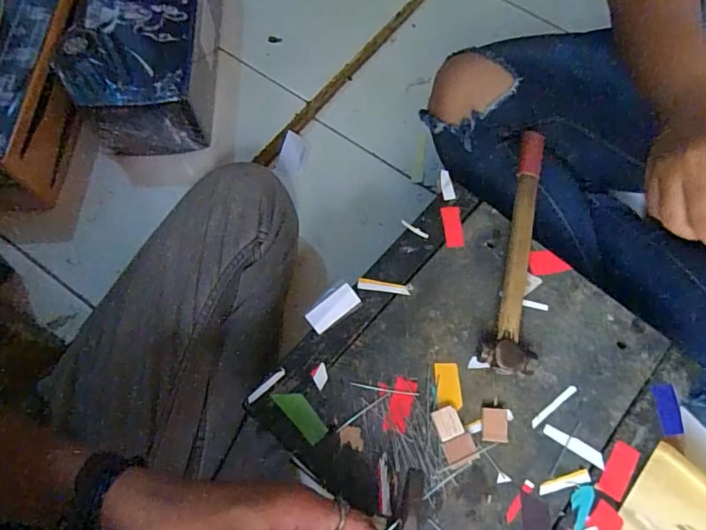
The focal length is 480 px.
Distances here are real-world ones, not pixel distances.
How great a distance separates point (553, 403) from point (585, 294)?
0.337ft

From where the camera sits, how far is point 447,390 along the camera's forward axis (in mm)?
384

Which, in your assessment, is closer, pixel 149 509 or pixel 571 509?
pixel 149 509

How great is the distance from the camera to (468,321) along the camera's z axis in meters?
0.405

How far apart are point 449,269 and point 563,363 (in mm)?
124

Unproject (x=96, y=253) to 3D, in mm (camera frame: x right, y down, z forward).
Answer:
(-324, -15, 624)

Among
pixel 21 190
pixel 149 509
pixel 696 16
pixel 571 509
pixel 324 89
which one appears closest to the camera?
pixel 149 509

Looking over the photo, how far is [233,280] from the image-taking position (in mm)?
503

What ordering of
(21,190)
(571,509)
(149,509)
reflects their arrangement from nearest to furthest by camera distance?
(149,509), (571,509), (21,190)

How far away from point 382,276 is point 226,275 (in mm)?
174

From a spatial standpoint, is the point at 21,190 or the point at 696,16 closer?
the point at 696,16

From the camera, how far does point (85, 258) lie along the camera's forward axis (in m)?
0.620

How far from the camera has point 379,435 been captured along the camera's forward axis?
37.3 cm

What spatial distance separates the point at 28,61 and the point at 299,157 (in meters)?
0.336

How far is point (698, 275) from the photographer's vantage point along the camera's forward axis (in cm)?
46.1

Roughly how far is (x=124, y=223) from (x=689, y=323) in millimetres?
665

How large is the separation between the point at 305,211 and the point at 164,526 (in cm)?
46.1

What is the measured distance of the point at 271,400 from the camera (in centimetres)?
38.3

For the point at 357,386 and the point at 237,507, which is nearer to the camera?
the point at 237,507

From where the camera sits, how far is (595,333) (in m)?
0.401

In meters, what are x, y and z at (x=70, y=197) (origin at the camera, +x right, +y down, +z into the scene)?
(-0.356, -0.085, 0.626)

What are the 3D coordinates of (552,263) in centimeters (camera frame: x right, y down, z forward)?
(18.0, -0.1, 42.3)

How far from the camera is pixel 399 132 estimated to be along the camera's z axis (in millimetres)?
718
